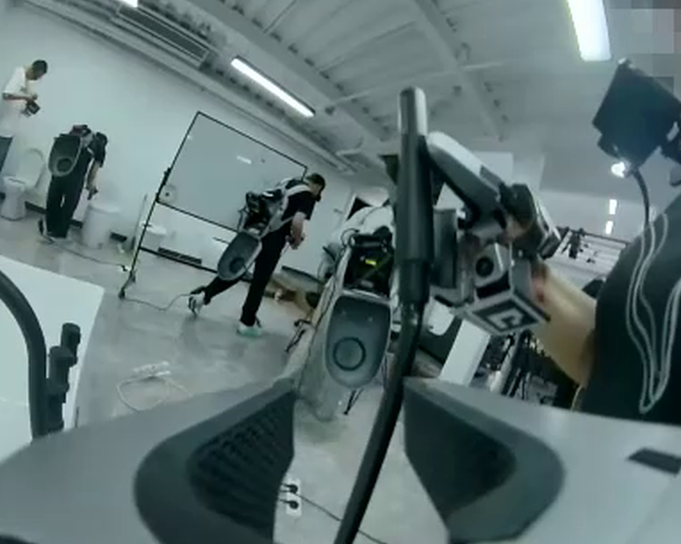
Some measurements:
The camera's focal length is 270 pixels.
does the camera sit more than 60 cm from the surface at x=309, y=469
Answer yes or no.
Yes
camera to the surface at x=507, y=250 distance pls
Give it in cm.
19.0
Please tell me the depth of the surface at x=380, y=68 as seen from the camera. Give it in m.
2.198
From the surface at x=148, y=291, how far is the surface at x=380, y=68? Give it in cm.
305.8
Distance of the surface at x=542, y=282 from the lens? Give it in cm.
21.6
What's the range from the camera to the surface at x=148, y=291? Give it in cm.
218.8
